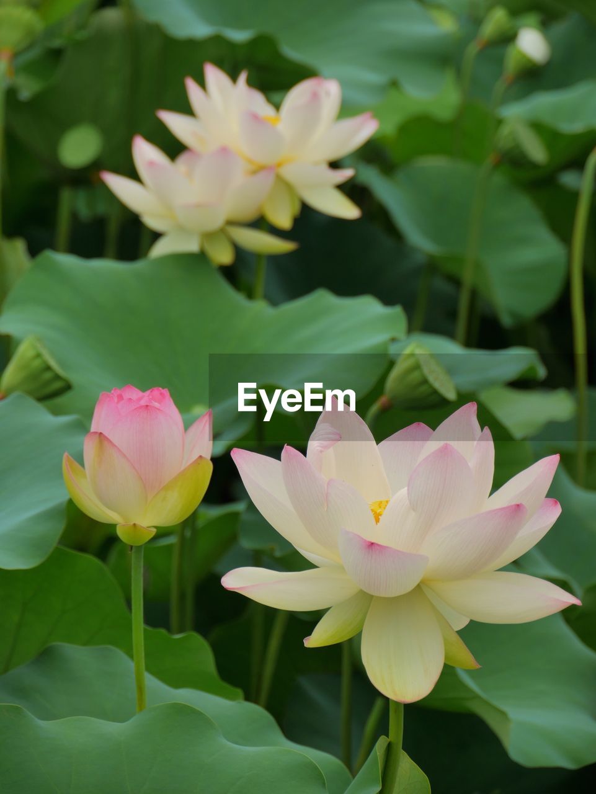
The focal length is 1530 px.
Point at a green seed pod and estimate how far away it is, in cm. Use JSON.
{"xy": [419, 380], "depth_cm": 116.4}
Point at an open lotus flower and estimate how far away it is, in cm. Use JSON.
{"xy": [400, 543], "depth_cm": 85.4}
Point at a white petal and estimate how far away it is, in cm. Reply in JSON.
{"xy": [504, 596], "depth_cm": 85.0}
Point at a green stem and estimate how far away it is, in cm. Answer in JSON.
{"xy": [472, 251], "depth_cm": 172.4}
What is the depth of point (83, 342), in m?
1.32
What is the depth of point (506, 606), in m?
0.85
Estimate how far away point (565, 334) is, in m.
2.15
